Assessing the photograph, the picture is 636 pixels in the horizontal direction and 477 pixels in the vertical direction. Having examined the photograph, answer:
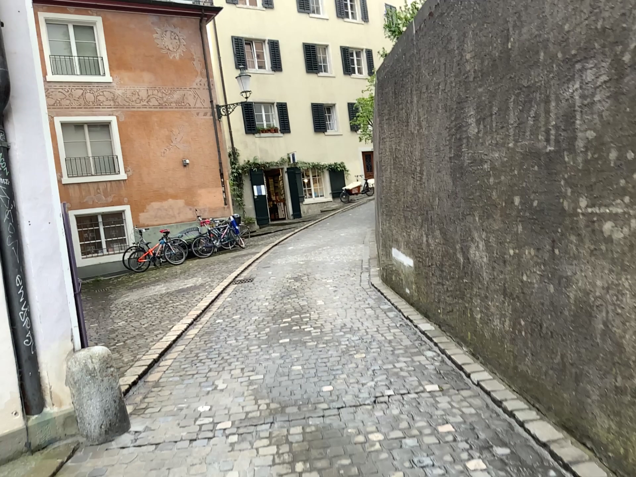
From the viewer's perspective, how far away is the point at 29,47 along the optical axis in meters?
3.21

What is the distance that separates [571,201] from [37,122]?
9.97ft

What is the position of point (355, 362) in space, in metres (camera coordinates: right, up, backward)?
(0.36, -1.04, -4.43)

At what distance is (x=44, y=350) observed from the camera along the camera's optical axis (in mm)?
3219

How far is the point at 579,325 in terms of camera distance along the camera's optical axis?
2.60 meters

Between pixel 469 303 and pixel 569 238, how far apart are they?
145 cm

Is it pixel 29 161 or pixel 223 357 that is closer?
pixel 29 161

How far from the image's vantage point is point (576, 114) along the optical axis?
2.58 metres

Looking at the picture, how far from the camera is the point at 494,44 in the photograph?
3463 mm

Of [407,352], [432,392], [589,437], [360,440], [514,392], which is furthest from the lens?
[407,352]

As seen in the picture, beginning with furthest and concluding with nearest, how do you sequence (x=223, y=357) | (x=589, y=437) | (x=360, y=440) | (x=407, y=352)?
(x=223, y=357)
(x=407, y=352)
(x=360, y=440)
(x=589, y=437)

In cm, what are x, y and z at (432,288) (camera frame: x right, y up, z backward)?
(111, -46, -492)

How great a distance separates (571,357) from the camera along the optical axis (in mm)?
2680

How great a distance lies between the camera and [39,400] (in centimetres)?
316

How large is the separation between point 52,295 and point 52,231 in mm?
399

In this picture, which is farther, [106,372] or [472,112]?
[472,112]

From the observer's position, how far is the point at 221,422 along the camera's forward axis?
11.3ft

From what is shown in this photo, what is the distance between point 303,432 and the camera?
3.22 m

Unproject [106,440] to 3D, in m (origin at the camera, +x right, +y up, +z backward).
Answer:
(-1.26, -1.24, -3.25)

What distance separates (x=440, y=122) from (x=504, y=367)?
2145 millimetres

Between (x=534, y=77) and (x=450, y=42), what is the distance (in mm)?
1470

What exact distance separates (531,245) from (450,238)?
136 cm

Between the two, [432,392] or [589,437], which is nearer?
[589,437]
